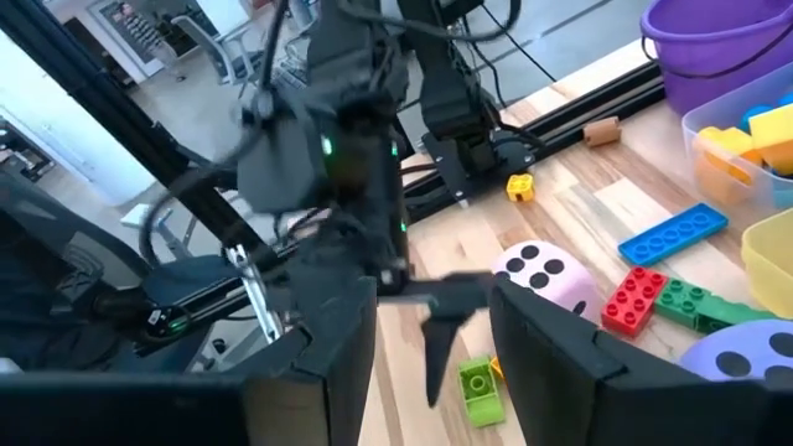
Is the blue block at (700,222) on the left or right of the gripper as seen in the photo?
I'd say right.
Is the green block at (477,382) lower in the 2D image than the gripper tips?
Yes.
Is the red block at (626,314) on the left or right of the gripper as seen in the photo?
I'd say right.
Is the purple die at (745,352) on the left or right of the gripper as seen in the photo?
I'd say right.
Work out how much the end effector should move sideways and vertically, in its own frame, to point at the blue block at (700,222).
Shift 0.294 m right and 0.083 m down.
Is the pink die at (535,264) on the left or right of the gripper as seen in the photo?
I'd say right.
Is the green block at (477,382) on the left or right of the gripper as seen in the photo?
I'd say right.
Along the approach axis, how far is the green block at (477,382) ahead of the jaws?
I'd say 0.210 m.
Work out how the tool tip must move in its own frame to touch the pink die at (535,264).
The TCP reaches the pink die at (535,264) after a tool-frame translation of 0.114 m right, 0.106 m down and 0.235 m forward.
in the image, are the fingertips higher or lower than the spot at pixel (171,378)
The fingertips are higher in the image.
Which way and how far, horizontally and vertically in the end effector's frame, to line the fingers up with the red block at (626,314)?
To center the red block at (626,314) on the tool axis, the gripper moves 0.195 m right and 0.147 m down.
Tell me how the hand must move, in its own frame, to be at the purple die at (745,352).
Move the gripper 0.210 m right, 0.109 m down and 0.114 m forward.
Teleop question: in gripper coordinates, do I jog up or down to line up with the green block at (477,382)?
Shift down.
